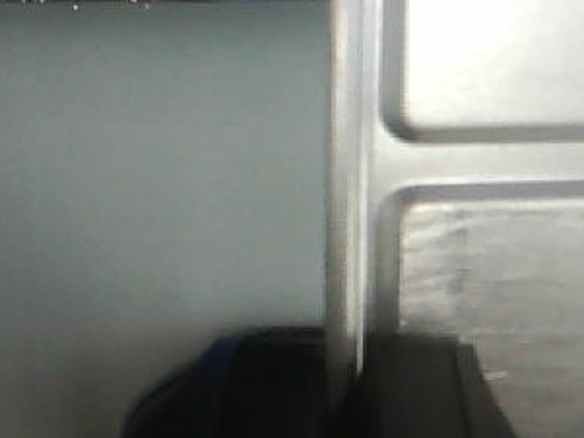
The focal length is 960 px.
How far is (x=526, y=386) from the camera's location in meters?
0.135

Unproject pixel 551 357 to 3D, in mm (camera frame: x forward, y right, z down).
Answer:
(135, 37, 20)

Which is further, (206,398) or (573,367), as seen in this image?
(573,367)

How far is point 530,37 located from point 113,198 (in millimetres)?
816

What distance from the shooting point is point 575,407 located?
0.137 meters

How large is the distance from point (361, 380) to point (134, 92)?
81.9 cm

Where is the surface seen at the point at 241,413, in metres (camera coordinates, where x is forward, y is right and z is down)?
(0.094, -0.005, 0.019)

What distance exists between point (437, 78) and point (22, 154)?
2.737 ft

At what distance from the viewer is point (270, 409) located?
95mm

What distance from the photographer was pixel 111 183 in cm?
90.8

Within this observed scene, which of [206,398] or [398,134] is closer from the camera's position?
[206,398]

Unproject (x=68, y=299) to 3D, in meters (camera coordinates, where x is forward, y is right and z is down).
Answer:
(0.919, -0.211, 0.076)

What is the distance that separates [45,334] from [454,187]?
0.846 m

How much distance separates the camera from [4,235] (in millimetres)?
913

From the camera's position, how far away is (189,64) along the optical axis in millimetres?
895

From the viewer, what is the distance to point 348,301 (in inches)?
4.54

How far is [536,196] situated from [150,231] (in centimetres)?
80.4

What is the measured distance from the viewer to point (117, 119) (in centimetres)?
90.1

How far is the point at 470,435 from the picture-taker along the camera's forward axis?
90 millimetres

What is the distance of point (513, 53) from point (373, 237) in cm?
2.9
